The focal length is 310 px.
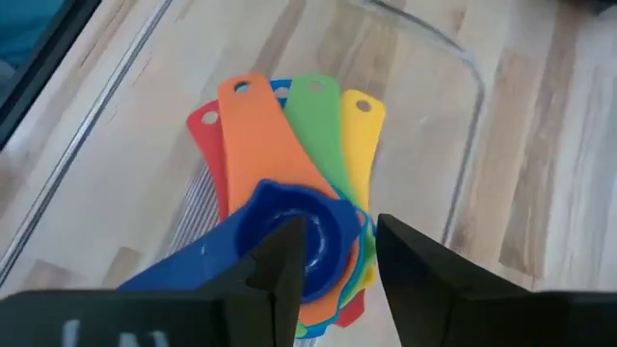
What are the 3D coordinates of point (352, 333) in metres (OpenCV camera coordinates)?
(0.028, 0.111, 0.219)

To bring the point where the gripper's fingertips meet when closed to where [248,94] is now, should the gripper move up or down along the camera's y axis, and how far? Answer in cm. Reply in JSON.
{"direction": "up", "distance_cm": 6.4}

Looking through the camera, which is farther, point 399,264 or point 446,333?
point 399,264

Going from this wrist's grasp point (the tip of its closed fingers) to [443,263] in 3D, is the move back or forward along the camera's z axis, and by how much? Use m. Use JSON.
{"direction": "back", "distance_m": 0.039}

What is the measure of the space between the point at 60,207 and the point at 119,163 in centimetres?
4.6

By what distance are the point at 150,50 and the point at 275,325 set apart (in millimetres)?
246

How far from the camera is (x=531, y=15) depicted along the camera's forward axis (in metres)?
0.299

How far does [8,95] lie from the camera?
0.708 feet

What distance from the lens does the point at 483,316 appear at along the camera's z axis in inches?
2.00

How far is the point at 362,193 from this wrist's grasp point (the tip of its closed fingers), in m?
0.062

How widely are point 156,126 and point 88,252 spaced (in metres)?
0.095

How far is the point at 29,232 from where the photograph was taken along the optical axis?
0.202 m

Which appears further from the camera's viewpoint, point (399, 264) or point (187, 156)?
point (187, 156)

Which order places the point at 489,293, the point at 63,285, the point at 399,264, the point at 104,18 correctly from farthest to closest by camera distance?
the point at 104,18
the point at 63,285
the point at 399,264
the point at 489,293

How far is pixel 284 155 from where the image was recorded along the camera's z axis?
160 millimetres

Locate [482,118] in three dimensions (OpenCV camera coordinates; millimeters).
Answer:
(146, -50, 269)

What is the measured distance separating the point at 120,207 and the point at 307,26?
0.200 m

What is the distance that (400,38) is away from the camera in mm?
273

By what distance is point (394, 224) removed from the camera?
96 mm

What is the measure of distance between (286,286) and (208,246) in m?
0.089

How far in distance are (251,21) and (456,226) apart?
9.20 inches

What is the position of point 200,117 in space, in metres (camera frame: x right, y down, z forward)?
(-0.067, -0.035, 0.184)

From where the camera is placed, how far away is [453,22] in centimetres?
28.4

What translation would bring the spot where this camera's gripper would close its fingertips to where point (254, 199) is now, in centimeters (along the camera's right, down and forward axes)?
(-3.8, -0.8, 4.0)

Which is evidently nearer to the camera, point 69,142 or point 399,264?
point 399,264

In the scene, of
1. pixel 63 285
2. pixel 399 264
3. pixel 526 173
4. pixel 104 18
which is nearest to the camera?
pixel 399 264

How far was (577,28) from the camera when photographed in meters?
0.304
